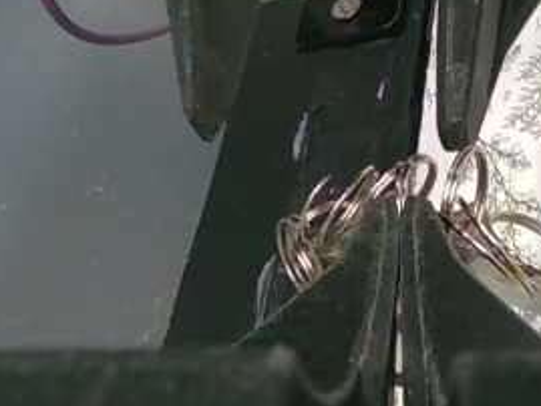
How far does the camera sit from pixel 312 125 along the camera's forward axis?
1.437 feet

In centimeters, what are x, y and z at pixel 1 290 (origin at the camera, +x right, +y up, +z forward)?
(-15.8, -5.0, 51.3)

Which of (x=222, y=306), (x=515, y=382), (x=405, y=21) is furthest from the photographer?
(x=405, y=21)

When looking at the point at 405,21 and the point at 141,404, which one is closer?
the point at 141,404

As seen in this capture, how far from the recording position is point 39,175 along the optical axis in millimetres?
558

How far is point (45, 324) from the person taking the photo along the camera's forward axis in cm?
47.5

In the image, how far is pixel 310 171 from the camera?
420 mm

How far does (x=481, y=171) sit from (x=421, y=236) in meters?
0.22

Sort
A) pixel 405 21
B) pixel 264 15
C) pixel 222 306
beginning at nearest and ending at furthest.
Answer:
1. pixel 222 306
2. pixel 405 21
3. pixel 264 15

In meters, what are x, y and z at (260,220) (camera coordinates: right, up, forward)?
(-0.004, -0.008, 0.422)

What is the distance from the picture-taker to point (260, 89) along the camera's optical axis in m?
0.48

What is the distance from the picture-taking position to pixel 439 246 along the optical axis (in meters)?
0.11

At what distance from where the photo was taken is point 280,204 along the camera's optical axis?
421 millimetres

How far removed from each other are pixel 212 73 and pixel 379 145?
0.24 meters

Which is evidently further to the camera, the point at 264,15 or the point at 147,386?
the point at 264,15

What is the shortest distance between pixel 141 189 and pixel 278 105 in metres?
0.10

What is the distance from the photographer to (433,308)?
91mm

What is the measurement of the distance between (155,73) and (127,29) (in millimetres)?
72

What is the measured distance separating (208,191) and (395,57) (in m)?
0.13

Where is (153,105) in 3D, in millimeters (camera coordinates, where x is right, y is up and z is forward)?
(-75, 64, 531)

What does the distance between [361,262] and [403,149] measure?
0.29m

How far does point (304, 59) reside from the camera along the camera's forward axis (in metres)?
0.47
